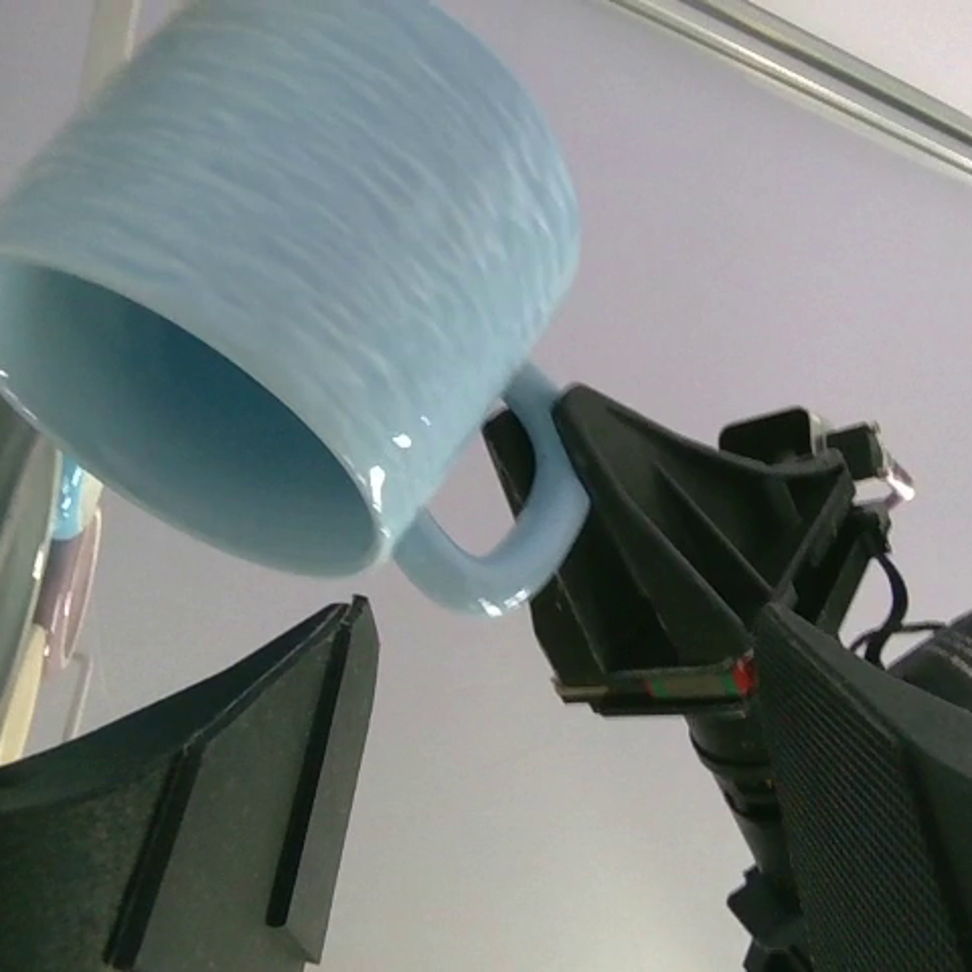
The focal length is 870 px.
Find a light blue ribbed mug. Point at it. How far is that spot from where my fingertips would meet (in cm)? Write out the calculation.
Where the fingertips would meet: pixel (556, 605), depth ≈ 14.9 cm
Light blue ribbed mug: pixel (258, 282), depth ≈ 14.3 cm
Forward = object depth − fingertip depth = 14.3 − 14.9 = -0.6 cm
Right of the fingertips ≈ -4.9 cm
Down from the fingertips ≈ -5.4 cm
Total distance = √(forward² + right² + down²) = √((-0.6)² + (-4.9)² + (-5.4)²) = 7.3 cm
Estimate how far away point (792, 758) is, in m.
0.117
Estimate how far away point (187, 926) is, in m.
0.077
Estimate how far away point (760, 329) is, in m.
0.654
